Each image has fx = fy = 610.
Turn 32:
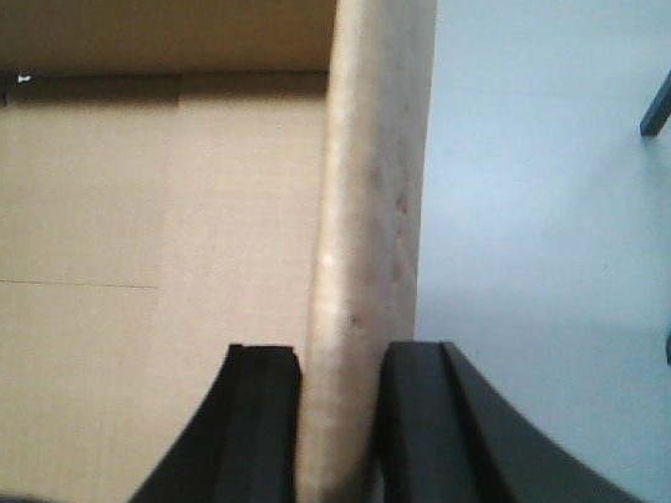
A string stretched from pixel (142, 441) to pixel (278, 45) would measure 20.8 centimeters.
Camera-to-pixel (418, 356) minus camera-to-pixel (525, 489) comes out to 3.4 centimeters.
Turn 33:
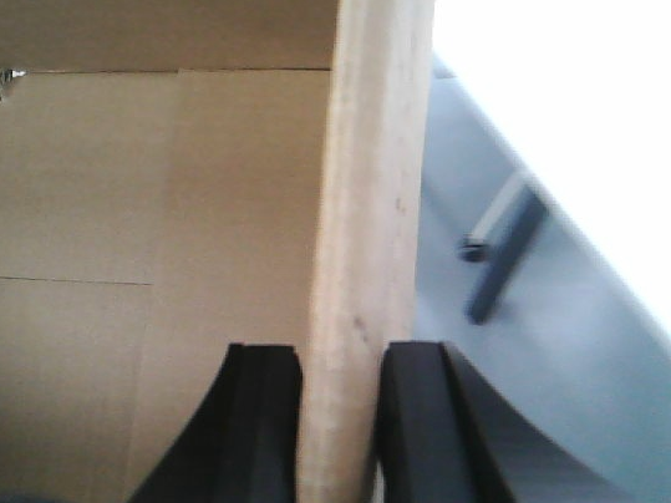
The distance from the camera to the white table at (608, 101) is 66.8 centimeters.
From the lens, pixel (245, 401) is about 9.8 centimeters away.
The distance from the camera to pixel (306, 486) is 8.6 centimeters.
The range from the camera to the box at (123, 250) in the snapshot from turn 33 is 34.7 centimeters.
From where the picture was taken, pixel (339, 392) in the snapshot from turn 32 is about 9.5 centimeters away.
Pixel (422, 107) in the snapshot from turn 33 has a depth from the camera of 14.8 centimeters.
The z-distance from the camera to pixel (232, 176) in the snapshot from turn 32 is 33.3 centimeters.
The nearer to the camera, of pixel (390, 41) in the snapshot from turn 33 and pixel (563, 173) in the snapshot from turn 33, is pixel (390, 41) in the snapshot from turn 33.
